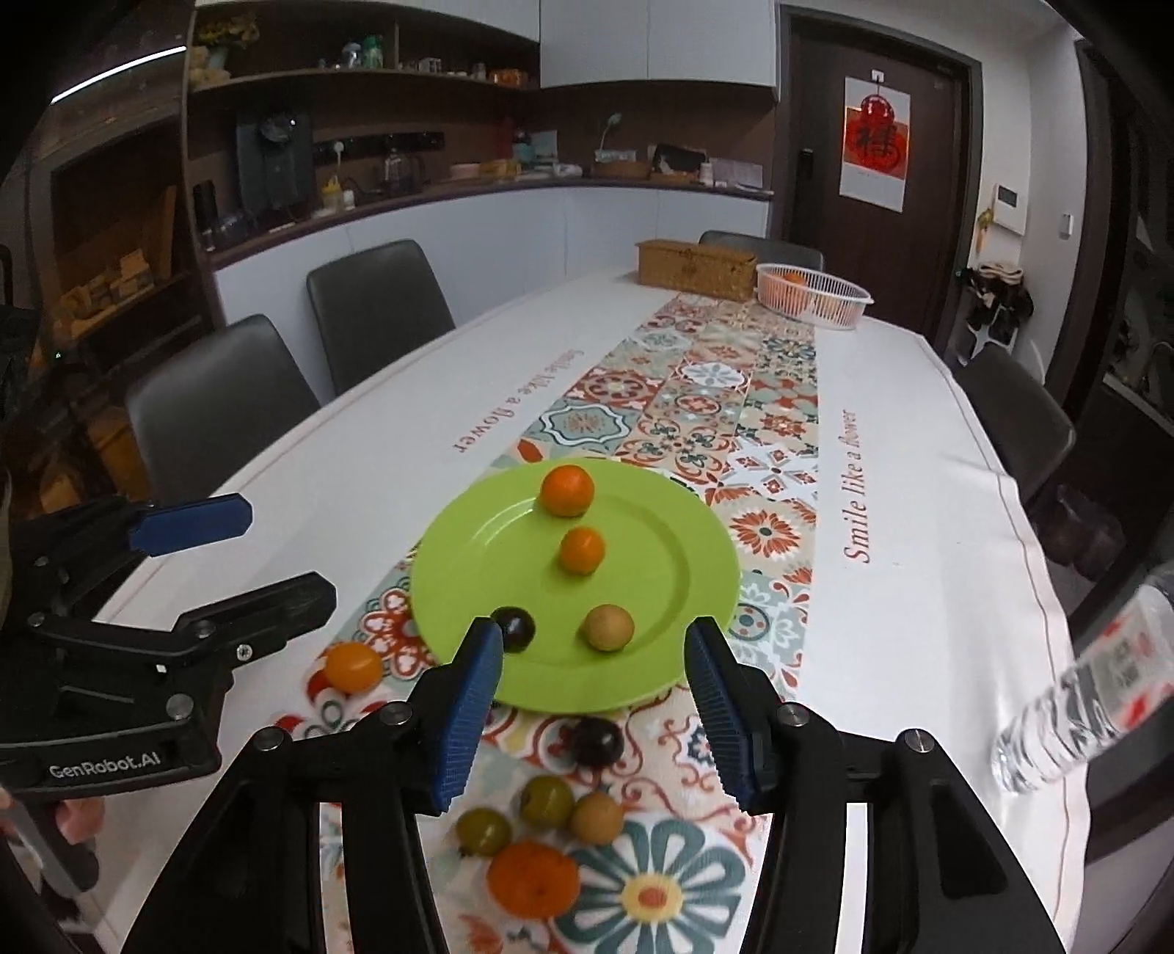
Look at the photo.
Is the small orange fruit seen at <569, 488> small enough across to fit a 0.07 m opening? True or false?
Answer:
True
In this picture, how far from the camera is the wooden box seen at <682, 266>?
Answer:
Somewhere near 88.1 cm.
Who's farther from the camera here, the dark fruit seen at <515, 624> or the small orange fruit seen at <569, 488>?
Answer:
That's the small orange fruit.
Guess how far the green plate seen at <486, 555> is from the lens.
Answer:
Maybe 32.4 cm.
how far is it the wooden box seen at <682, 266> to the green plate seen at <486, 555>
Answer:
Approximately 83.5 cm.
